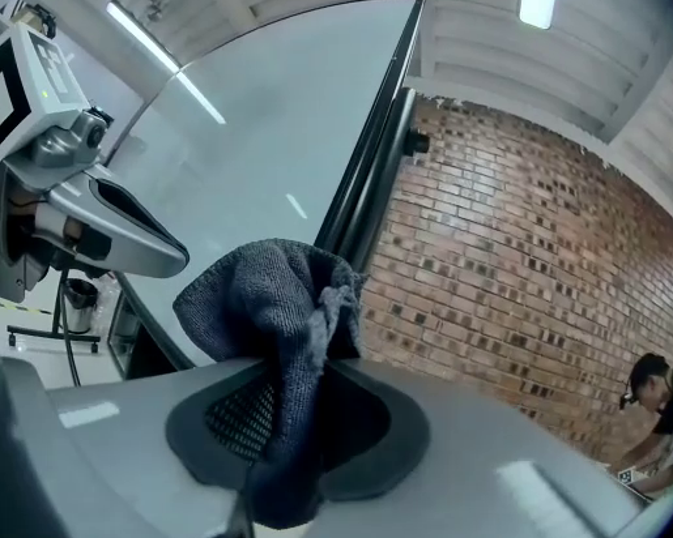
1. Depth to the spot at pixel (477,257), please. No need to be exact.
81cm
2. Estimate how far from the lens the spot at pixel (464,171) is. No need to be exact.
89cm
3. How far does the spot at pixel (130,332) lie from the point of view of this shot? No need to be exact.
84cm
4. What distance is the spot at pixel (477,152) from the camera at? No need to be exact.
89cm
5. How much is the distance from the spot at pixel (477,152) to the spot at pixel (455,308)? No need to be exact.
84cm
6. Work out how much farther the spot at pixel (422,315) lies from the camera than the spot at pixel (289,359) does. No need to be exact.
75cm
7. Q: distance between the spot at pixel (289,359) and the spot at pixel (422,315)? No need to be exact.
86cm
